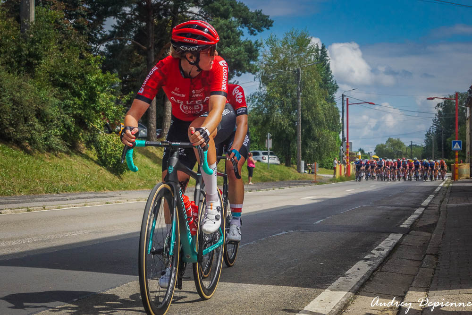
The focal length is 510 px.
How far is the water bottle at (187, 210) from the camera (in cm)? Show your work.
Edges: (183, 194), (191, 231)
True span ≈ 29.1 cm
Span in the image = sqrt((191 - 183)^2 + (231 - 194)^2) = 38 px
Distance from the camera = focal length * true span / span in the image = 510 * 29.1 / 38 = 390.6 cm
